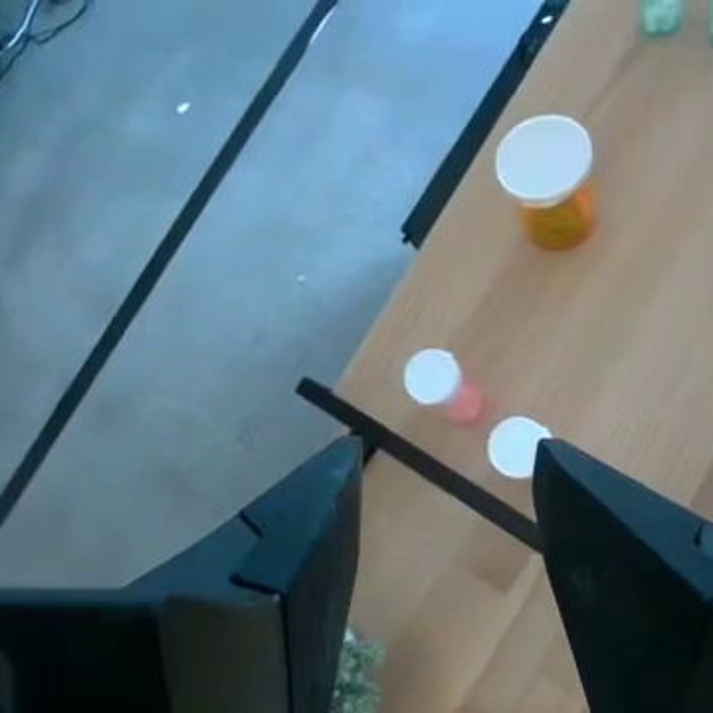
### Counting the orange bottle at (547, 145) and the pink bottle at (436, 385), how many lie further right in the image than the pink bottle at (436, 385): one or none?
one

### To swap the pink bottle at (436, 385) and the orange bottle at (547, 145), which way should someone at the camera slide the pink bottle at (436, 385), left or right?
right

